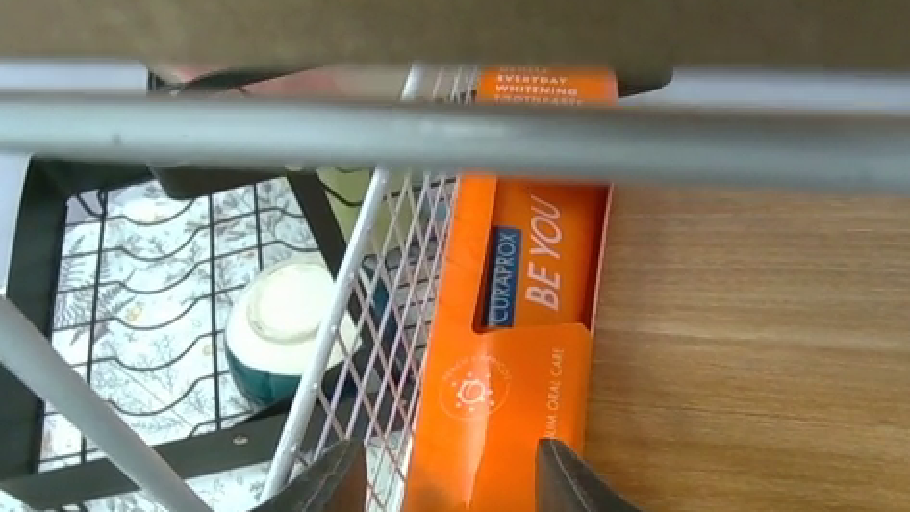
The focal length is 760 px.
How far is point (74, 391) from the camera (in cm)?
7.4
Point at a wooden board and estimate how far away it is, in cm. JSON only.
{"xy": [832, 376], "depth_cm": 19.3}
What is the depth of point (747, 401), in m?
0.193
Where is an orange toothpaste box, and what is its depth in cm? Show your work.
Position in the image: (506, 372)
Endpoints: (424, 381), (583, 408)
Size in the image = sqrt((583 - 424)^2 + (408 - 381)^2) = 161 px
True size: about 3.5 cm
Distance = focal length * true size / size in the image = 760 * 3.5 / 161 = 16.5 cm
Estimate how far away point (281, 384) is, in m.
0.430
